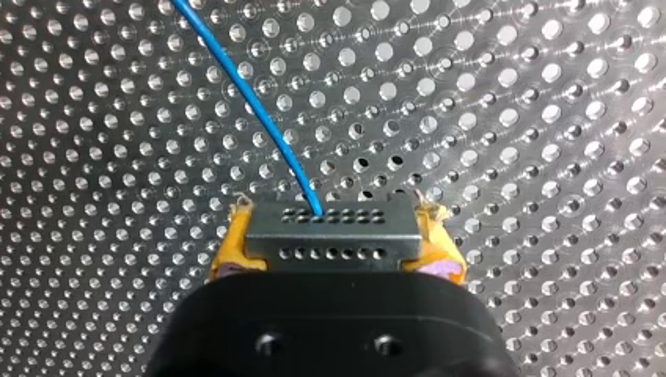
(1) What is the true 3D distance from the perforated table @ (550,118) to the spot at (308,167) in centimetres?
Solution: about 13.3 cm
(2) Depth to the perforated table @ (550,118), please. In centimetres, please.
Solution: about 23.9 cm
(3) What's the range from the camera to the spot at (635,99) in centimetres?
Solution: about 22.6 cm
(4) Checking: how far is the spot at (421,172) from my camera right now in centimetres?
Solution: about 26.6 cm
(5) Which sits further from the lens, the spot at (402,165) or the spot at (157,162)?
Solution: the spot at (157,162)
